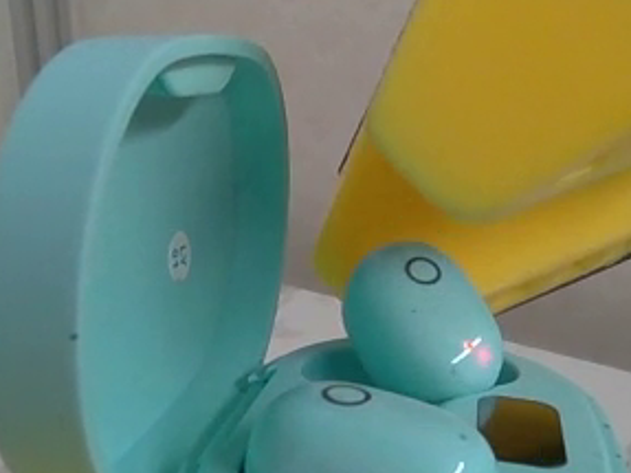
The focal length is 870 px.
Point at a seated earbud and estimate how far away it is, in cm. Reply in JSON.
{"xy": [425, 335], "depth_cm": 8.7}
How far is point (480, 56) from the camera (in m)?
0.075
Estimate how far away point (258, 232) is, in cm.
10.7
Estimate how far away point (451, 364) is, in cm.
8.6
